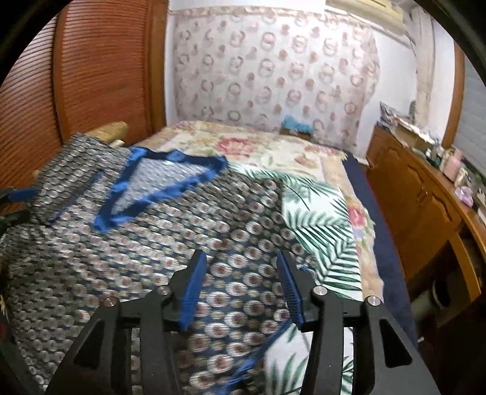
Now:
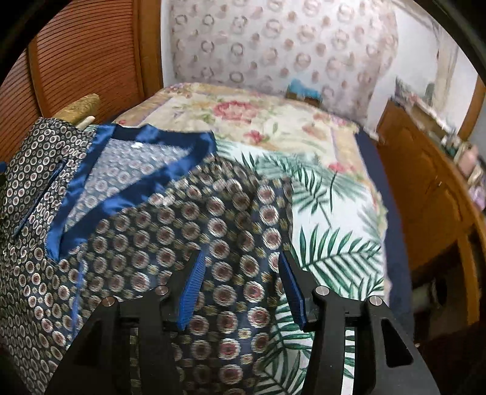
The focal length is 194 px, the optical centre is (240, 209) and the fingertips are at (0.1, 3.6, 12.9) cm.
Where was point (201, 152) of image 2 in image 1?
[218, 167]
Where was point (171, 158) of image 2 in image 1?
[196, 171]
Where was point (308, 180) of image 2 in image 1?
[292, 183]
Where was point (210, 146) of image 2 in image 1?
[224, 164]
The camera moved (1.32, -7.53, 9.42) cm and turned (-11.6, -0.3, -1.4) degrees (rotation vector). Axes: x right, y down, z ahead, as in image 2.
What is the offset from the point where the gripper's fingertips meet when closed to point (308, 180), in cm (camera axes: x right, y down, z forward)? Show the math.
Same point in image 1: (292, 183)
Lens distortion: small
With the camera's turn undone = (292, 183) rotated by (11.6, 0.3, 1.4) degrees = (297, 143)
Parallax in y = 143 - 180 = -37 px
Pixels from centre = 143 - 209 = -66 px
Depth = (focal length * move down - pixels from centre * move ahead) / parallax = (194 * (-7.53) - (-66) * 9.42) / (-37) = (-1460.82 - (-621.72)) / (-37) = -839.1 / (-37) = 22.7 cm
Right of the camera: about 8.4 cm
Down from the camera: about -3.7 cm
Offset = (right, down, depth) - fingertips = (8.4, -3.7, 22.7) - (0.1, 3.6, 12.9) = (8.3, -7.3, 9.8) cm
Is that point where the fingertips would close? no
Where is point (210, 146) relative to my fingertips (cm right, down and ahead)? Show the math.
Same point in image 1: (224, 164)
Lens distortion: small
With the camera's turn undone = (224, 164) rotated by (11.6, 0.3, 1.4) degrees = (226, 120)
Parallax in y = 120 - 146 = -26 px
Pixels from centre = 120 - 209 = -89 px
Depth = (focal length * move down - pixels from centre * move ahead) / parallax = (194 * (-7.53) - (-89) * 9.42) / (-26) = (-1460.82 - (-838.38)) / (-26) = -622.44 / (-26) = 23.9 cm
Right of the camera: about -3.8 cm
Down from the camera: about -8.2 cm
Offset = (right, down, depth) - fingertips = (-3.8, -8.2, 23.9) - (0.1, 3.6, 12.9) = (-3.9, -11.8, 11.0) cm
Is that point where the fingertips would close? no
